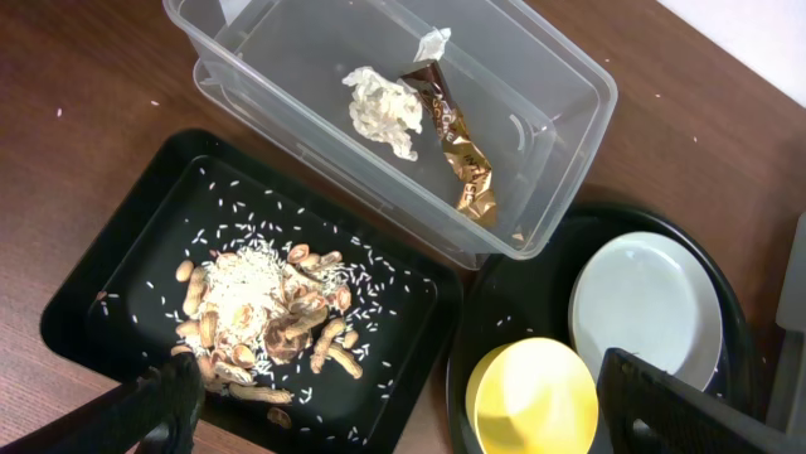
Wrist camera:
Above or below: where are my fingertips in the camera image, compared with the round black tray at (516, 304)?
Below.
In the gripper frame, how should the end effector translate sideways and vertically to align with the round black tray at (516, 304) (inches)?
4.4 inches to the right, 6.9 inches down.
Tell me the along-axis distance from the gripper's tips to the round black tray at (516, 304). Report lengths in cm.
26.1 centimetres.
